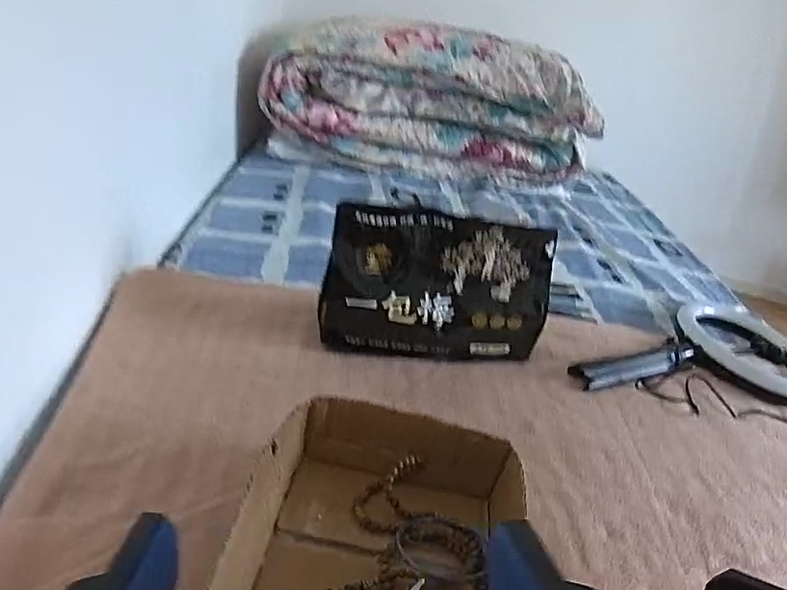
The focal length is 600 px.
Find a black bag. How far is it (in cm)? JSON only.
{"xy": [420, 281], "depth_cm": 57.8}
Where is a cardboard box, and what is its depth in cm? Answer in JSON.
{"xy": [297, 542], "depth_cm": 40.2}
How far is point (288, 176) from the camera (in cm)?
112.8
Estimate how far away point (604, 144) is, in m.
1.564
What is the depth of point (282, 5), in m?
1.407
